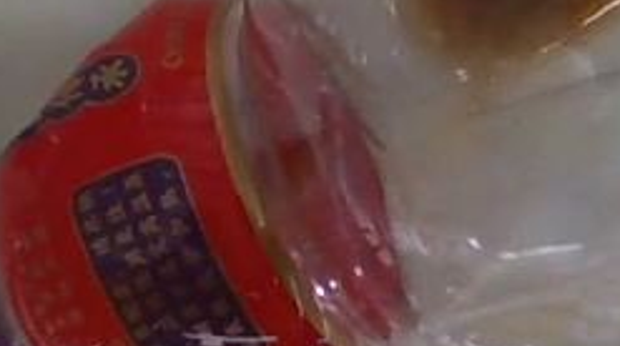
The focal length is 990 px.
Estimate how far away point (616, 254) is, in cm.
14.9
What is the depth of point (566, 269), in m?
0.150
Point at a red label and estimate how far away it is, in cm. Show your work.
Pixel: (146, 289)
Edge pixels: (7, 294), (244, 204)
Apparent size = sqrt((244 - 7)**2 + (294 - 204)**2) = 254 px
Actual size ~ 2.8 cm
Distance = focal length * actual size / apparent size = 990 * 2.8 / 254 = 10.9 cm
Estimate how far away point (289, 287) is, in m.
0.108
